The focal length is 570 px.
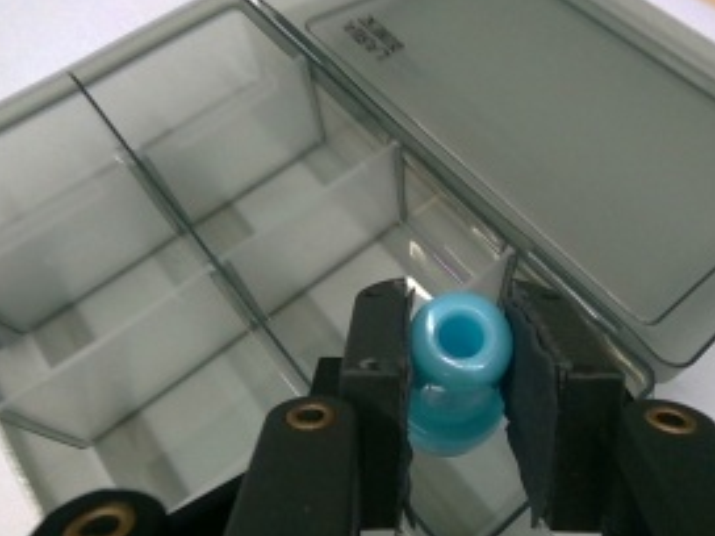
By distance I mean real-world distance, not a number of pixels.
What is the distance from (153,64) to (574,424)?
19.7 cm

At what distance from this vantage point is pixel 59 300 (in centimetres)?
19.7

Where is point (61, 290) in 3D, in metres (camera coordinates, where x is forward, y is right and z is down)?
(0.195, -0.097, 0.008)

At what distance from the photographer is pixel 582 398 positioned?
0.218 feet

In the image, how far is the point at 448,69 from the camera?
0.230 metres

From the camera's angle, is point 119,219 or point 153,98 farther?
point 153,98

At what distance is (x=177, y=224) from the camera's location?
20.4cm

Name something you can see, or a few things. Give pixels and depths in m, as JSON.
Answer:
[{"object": "blue bead", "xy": [461, 350], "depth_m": 0.084}, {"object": "open lid", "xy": [576, 127], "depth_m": 0.212}]

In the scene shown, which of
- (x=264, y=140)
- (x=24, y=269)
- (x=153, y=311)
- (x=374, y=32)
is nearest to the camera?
(x=153, y=311)

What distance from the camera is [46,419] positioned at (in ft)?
0.508

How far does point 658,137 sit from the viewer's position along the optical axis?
205mm

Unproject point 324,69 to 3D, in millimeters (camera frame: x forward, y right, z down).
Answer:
(188, -10, -64)

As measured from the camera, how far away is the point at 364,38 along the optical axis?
0.229 m

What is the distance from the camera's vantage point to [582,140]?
0.686 ft

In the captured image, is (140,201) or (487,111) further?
(487,111)

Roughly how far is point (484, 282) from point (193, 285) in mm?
78

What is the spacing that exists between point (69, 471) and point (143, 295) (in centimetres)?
5.9

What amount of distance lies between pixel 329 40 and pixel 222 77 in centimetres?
4.5
